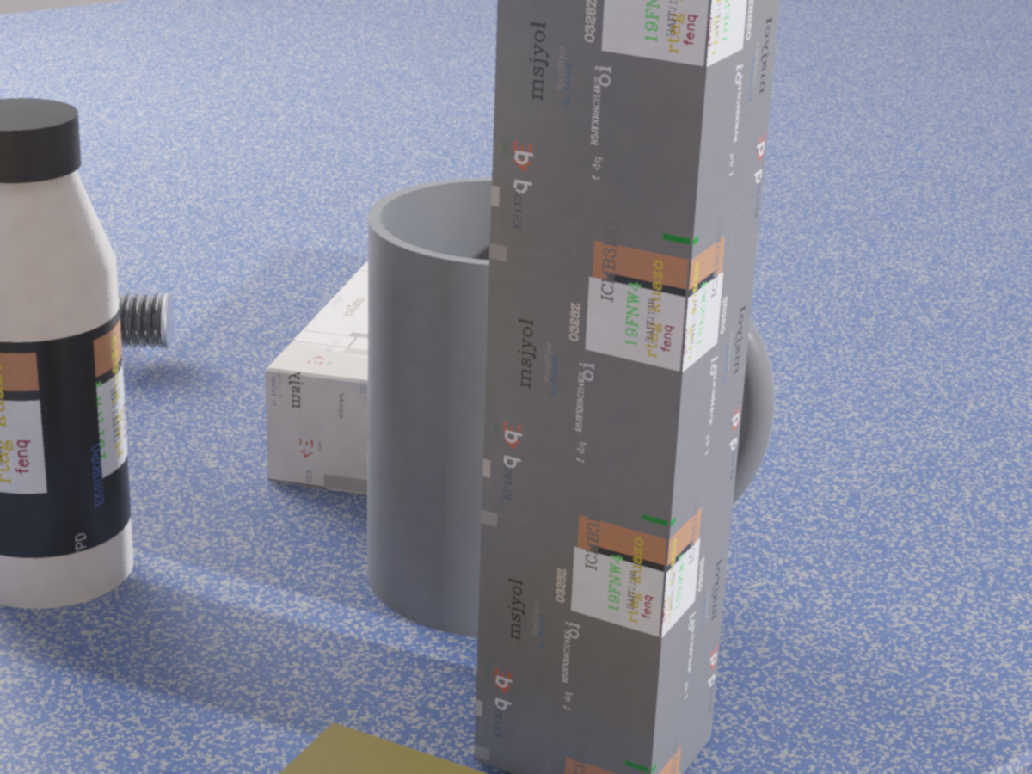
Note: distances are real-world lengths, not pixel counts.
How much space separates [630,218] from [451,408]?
10.8 centimetres

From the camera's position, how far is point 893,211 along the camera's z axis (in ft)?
2.636

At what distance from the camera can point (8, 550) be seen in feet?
1.515

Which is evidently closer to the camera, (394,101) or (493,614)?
(493,614)

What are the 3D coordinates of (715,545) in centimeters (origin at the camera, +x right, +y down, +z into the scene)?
(4.4, 3.5, 39.5)

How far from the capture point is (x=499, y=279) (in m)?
0.365

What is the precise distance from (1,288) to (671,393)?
0.574 feet

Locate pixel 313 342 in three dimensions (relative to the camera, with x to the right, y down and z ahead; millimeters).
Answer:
(-61, -13, 543)

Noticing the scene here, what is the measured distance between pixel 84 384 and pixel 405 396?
81mm

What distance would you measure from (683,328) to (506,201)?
0.144ft

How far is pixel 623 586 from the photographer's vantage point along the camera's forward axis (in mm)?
376

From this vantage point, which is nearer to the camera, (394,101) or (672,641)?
(672,641)

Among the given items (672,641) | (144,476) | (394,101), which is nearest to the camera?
(672,641)

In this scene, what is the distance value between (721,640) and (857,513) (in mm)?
88

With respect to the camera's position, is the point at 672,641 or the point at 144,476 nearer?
the point at 672,641

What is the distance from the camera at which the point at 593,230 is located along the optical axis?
1.149ft

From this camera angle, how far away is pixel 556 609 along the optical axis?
1.268 feet

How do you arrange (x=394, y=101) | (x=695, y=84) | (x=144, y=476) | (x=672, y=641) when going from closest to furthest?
1. (x=695, y=84)
2. (x=672, y=641)
3. (x=144, y=476)
4. (x=394, y=101)

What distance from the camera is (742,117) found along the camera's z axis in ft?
1.149

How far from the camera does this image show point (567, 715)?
0.395m

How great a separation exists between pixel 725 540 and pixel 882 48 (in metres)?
0.760

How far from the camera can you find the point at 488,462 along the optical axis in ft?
1.253

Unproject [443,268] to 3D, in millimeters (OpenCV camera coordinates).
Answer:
(-17, -28, 426)
